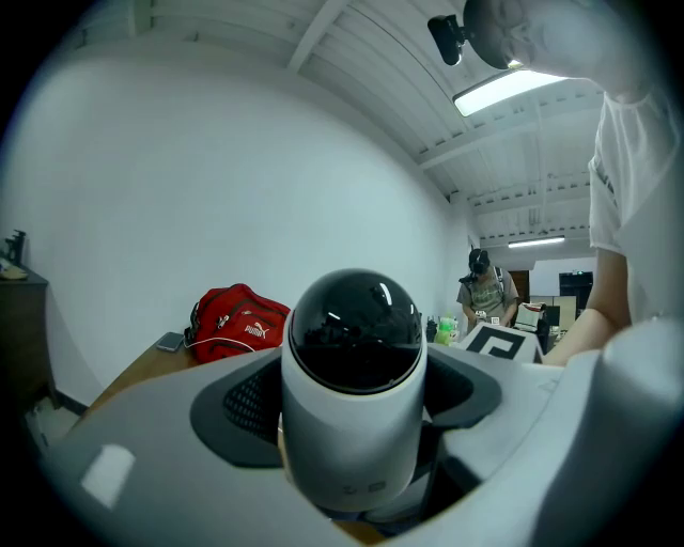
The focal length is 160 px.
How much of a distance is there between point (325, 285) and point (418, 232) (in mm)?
1697

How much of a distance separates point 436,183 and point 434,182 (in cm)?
9.9

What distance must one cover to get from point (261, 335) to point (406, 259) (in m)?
1.28

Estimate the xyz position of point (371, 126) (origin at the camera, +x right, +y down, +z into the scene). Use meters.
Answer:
(0.261, -1.444, 1.267)

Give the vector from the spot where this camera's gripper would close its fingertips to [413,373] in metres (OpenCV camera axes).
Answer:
(0.035, 0.010, -0.023)

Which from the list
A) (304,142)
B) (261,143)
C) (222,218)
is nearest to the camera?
(222,218)

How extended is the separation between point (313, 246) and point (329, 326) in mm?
852

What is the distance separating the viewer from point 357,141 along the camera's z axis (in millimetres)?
1141

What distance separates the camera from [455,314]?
1832mm

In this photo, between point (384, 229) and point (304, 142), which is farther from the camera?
point (384, 229)

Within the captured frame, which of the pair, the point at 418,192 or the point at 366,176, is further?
the point at 418,192

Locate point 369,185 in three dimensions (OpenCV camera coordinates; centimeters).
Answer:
(19.2, -68.8, 118.2)

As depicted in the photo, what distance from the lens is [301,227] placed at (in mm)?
864

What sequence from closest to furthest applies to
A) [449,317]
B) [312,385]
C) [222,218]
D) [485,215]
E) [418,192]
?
[312,385]
[222,218]
[449,317]
[418,192]
[485,215]

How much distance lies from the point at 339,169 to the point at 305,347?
1.21 m

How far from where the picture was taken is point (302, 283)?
857mm

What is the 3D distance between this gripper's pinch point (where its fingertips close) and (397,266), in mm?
1282

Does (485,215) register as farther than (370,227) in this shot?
Yes

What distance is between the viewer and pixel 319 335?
0.281 ft

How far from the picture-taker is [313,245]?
90.2 centimetres

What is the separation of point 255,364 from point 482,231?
14.558 feet

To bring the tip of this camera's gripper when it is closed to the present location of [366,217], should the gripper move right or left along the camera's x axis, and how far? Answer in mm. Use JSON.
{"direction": "right", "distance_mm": 146}

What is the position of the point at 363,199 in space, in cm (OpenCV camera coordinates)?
(14.1, -54.5, 114.0)

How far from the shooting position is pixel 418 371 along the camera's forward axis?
0.09 m

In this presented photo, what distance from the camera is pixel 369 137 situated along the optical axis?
1230 millimetres

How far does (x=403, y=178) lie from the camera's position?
1.47 metres

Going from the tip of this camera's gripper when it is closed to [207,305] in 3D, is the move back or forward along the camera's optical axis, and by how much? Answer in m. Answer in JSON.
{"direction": "forward", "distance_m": 0.345}
